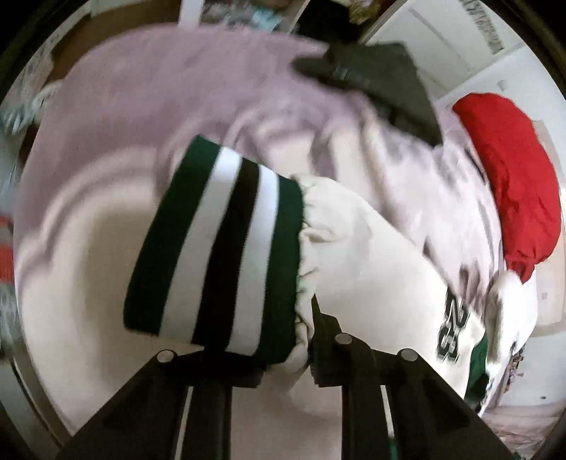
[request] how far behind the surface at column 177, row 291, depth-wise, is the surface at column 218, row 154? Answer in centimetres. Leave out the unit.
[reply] 2.6
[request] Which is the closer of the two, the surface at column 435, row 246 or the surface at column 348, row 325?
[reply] surface at column 348, row 325
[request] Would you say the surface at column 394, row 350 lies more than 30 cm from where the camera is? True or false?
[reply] False.
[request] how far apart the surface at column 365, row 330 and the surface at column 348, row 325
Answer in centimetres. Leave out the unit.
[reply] 1.8
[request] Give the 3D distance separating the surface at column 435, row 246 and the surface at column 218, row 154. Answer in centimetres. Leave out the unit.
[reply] 24.5
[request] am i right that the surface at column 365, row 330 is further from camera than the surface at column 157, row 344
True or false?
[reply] True.
